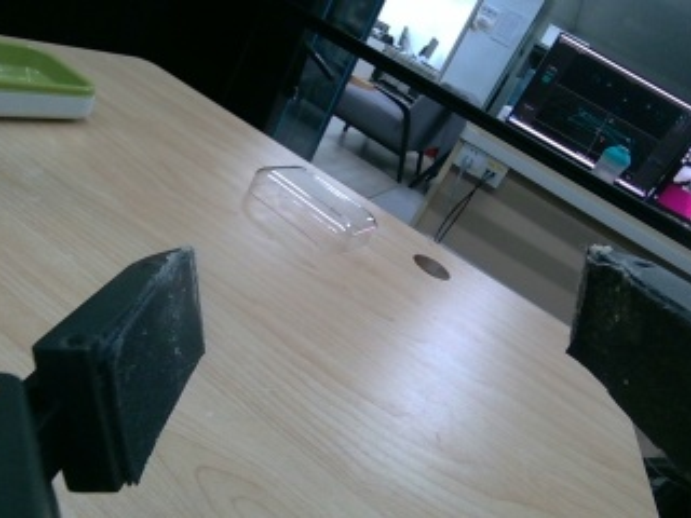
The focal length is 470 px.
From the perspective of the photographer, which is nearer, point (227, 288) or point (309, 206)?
point (227, 288)

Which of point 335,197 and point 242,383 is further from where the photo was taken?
point 335,197

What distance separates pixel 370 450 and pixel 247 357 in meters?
0.089

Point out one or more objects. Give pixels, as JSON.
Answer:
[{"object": "clear lid", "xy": [309, 203]}]

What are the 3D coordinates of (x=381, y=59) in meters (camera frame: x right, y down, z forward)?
(0.109, -0.607, 1.419)

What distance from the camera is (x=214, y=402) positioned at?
245mm

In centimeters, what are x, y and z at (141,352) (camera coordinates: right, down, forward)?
(-3.0, 1.4, 6.9)

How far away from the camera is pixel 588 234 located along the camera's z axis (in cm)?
134.6

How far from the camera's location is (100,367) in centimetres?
6.1

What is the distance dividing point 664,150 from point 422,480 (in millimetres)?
1524

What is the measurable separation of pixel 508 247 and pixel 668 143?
1.860ft

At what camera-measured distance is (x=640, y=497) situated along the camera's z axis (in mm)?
325

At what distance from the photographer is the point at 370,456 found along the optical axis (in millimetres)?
256

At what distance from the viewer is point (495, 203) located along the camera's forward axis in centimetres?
142.7

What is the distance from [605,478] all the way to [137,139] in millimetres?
513

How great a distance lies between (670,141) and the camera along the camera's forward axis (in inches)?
53.97

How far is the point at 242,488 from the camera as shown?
0.686 ft

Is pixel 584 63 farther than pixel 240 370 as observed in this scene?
Yes
